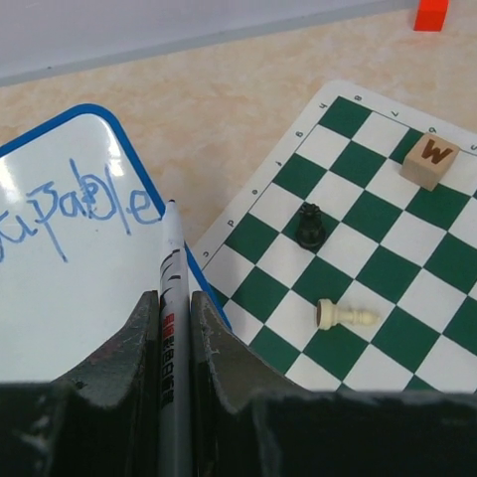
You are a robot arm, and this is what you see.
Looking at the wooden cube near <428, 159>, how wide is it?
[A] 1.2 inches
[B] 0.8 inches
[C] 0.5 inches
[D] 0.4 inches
A
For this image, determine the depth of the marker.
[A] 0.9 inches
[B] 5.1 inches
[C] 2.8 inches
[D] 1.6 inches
B
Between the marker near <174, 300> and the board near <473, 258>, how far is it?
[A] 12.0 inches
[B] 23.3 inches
A
